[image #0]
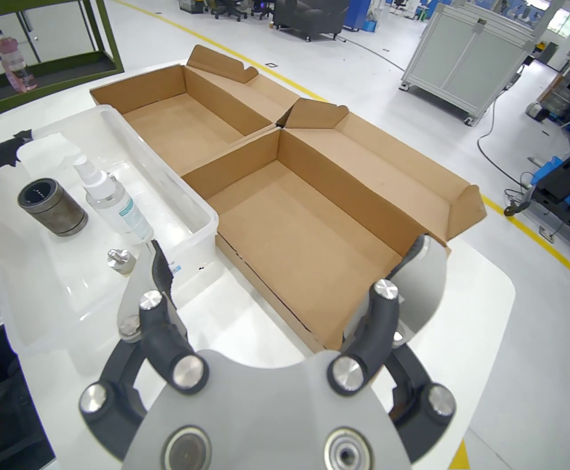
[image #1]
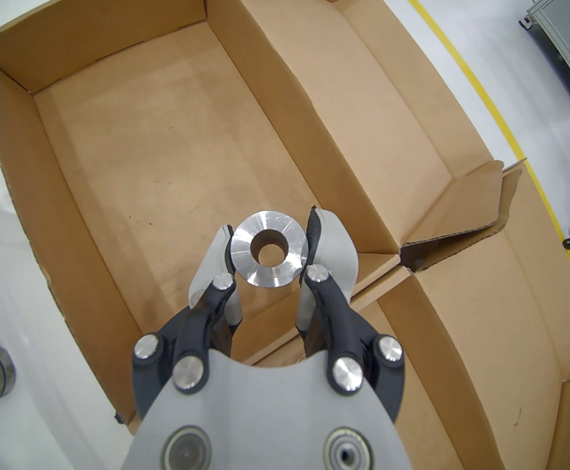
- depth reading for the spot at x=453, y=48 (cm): 109
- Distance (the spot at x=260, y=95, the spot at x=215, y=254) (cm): 18
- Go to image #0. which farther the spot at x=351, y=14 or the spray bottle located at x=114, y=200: spot at x=351, y=14
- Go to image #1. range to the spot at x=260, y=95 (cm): 21
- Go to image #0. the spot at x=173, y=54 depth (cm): 206
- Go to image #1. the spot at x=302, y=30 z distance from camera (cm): 19
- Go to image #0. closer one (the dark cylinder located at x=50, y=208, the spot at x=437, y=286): spot at x=437, y=286
